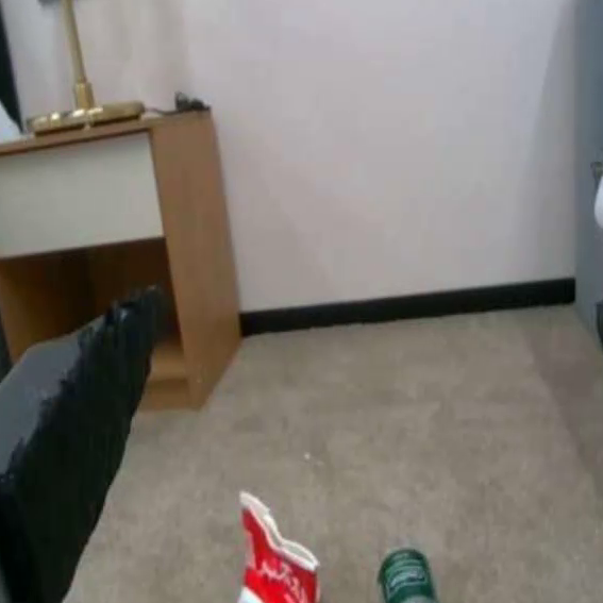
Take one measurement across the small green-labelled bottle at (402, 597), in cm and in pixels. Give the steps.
Physical span ≈ 5.4 cm
Opposite edges: (384, 601), (436, 592)
Span in pixels = √((436 − 384)² + (601 − 592)²) = 53 px
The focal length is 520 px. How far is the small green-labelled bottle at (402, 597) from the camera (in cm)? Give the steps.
Distance = focal length × physical span ÷ span in pixels = 520 × 5.4 ÷ 53 = 53.0 cm
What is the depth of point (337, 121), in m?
1.225
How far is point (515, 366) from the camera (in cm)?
103.5
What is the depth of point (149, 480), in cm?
88.5
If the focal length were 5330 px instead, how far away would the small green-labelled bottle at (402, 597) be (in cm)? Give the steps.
Distance = focal length × physical span ÷ span in pixels = 5330 × 5.4 ÷ 53 = 543.1 cm
